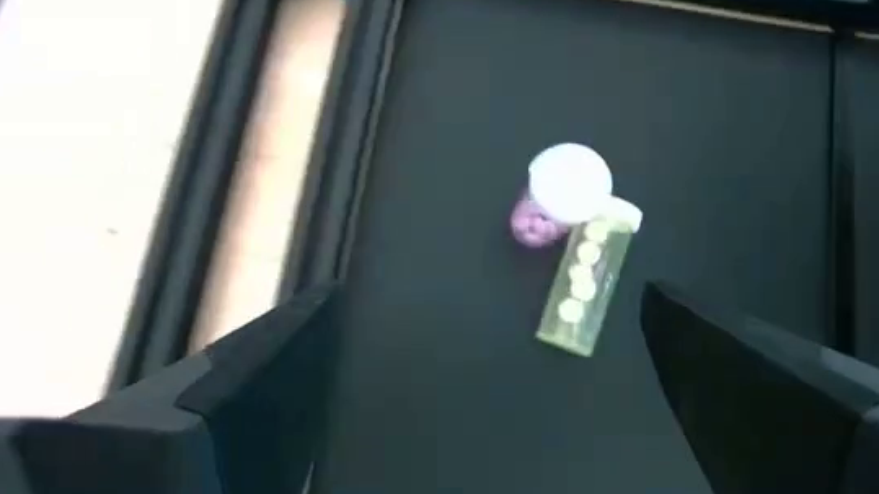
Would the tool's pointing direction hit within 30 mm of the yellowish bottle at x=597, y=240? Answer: Nope.
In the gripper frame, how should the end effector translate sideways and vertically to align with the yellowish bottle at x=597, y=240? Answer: Right 5.4 cm, then down 3.0 cm.
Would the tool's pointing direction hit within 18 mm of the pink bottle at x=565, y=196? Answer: Nope.
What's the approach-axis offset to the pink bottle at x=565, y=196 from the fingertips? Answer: 6.5 cm.
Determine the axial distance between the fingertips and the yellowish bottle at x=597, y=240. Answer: 10.4 cm.
